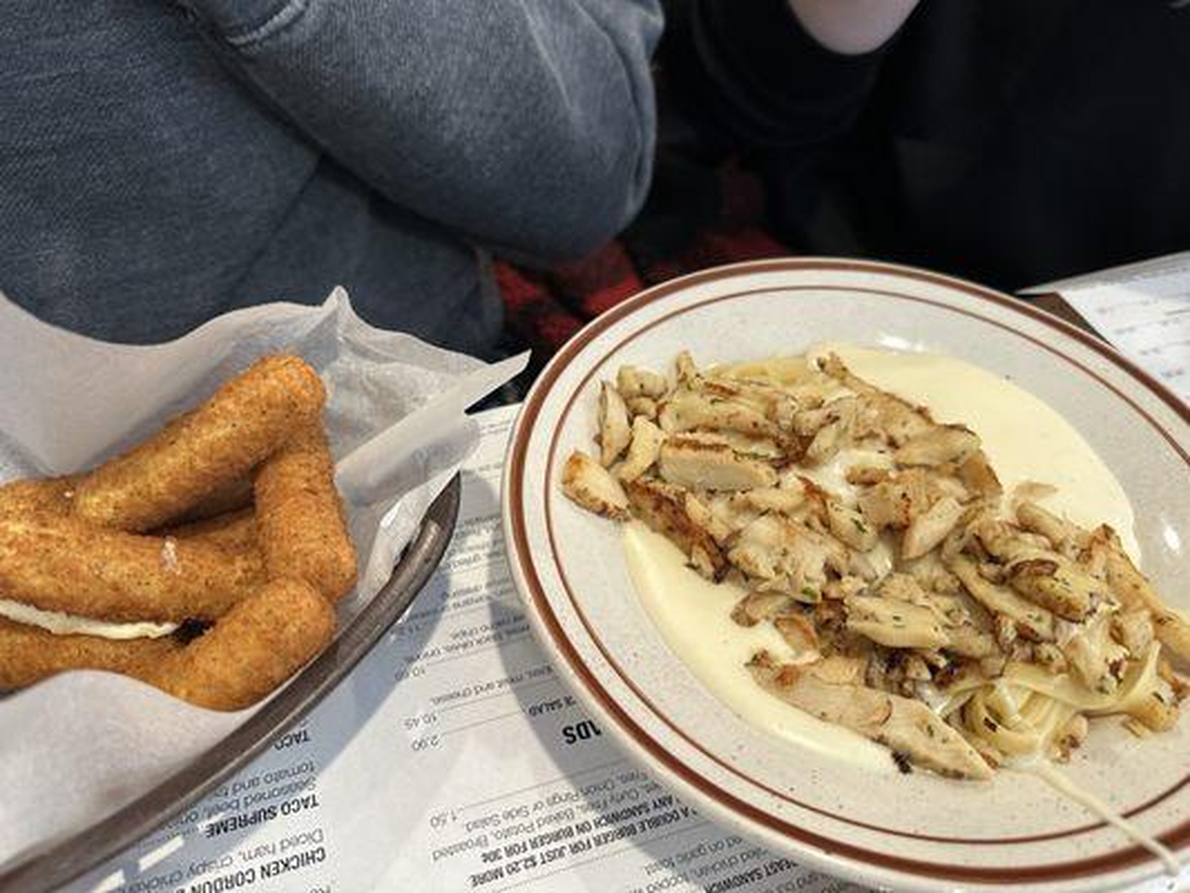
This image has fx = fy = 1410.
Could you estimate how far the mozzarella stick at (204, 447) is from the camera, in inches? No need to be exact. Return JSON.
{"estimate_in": 15}
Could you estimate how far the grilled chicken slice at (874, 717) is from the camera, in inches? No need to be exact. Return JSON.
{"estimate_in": 14}
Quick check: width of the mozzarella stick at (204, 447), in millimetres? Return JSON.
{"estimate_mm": 22}
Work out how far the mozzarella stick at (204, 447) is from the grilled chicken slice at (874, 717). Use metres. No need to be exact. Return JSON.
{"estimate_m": 0.19}
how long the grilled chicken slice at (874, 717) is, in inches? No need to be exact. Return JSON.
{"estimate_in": 3}
